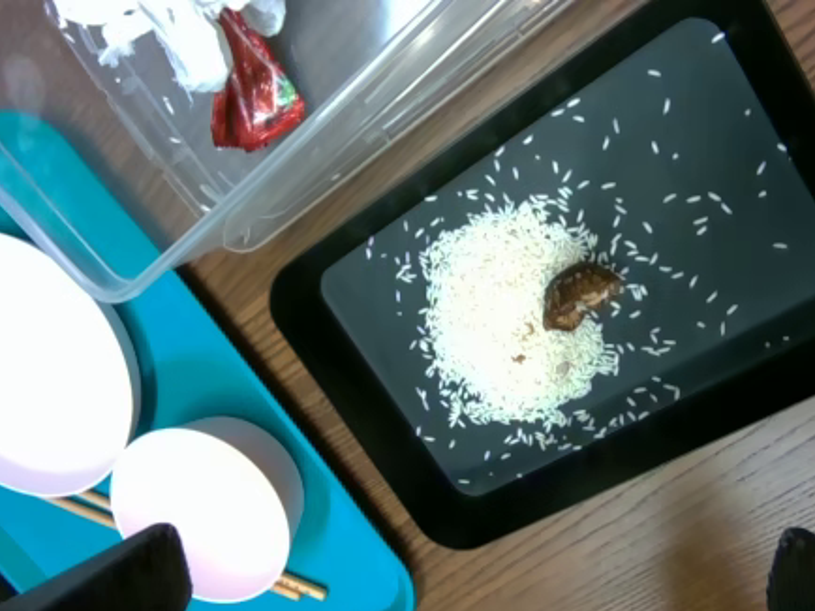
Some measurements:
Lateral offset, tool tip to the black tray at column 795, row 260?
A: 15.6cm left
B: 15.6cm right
B
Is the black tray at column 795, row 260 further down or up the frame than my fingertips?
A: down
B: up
B
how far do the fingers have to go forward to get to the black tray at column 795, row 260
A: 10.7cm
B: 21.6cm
B
